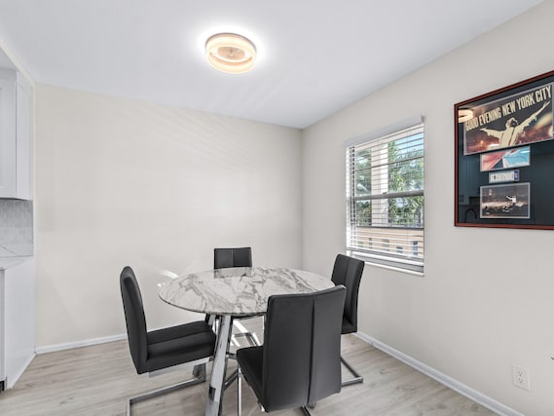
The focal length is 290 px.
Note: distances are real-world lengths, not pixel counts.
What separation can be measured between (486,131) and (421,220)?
83 cm

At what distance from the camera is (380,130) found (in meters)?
2.79

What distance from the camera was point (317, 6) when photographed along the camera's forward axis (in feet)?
5.60

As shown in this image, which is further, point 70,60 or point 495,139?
point 70,60

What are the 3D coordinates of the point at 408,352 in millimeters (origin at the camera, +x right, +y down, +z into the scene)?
(1137, 1246, 2466)

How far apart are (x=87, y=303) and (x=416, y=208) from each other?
3266mm

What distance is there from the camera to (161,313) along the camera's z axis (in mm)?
3183

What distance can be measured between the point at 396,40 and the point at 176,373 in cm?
304

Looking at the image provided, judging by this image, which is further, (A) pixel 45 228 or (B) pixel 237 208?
(B) pixel 237 208

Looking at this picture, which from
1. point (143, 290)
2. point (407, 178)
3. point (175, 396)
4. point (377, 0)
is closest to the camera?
point (377, 0)

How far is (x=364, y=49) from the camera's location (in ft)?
7.01

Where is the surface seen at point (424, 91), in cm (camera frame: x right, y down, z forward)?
(123, -97, 236)

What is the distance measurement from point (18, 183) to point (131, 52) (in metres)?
1.41

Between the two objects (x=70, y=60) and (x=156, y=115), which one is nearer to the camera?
(x=70, y=60)

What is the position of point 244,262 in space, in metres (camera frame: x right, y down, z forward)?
(-0.33, 0.57, 2.99)

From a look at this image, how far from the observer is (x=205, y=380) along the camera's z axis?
7.19 ft

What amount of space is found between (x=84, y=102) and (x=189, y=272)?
80.8 inches

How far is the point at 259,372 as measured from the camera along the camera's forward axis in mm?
1484

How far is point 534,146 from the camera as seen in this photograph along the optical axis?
168 cm

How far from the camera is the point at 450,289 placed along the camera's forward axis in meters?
2.15

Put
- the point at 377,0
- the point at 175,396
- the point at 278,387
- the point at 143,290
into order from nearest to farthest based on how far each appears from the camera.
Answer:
1. the point at 278,387
2. the point at 377,0
3. the point at 175,396
4. the point at 143,290

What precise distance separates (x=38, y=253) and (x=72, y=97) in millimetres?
1532

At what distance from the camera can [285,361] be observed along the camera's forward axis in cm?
133
